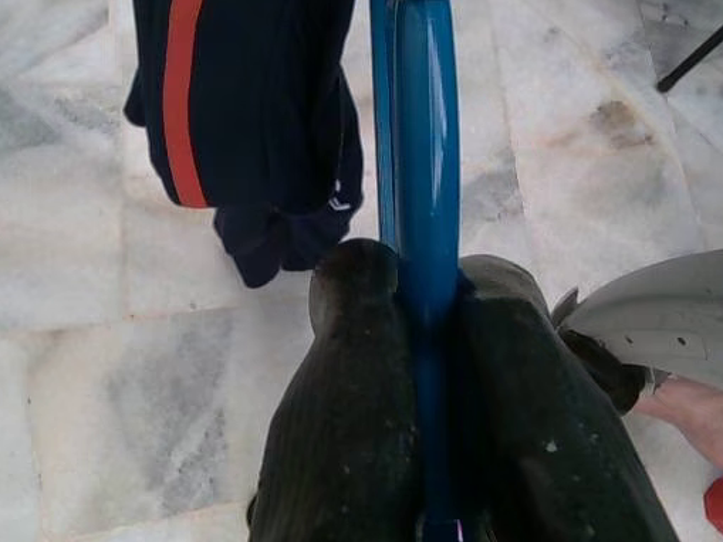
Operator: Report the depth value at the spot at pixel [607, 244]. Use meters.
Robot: Approximately 0.922 meters.
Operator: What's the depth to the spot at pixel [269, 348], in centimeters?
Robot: Approximately 78.9 centimeters.
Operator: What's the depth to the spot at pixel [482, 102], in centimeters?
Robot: Approximately 95.7 centimeters.
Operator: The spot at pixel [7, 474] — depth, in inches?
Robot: Approximately 27.5 inches.
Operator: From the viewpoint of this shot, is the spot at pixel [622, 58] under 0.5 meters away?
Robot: No.
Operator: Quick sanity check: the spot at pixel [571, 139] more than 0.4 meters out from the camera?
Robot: Yes.
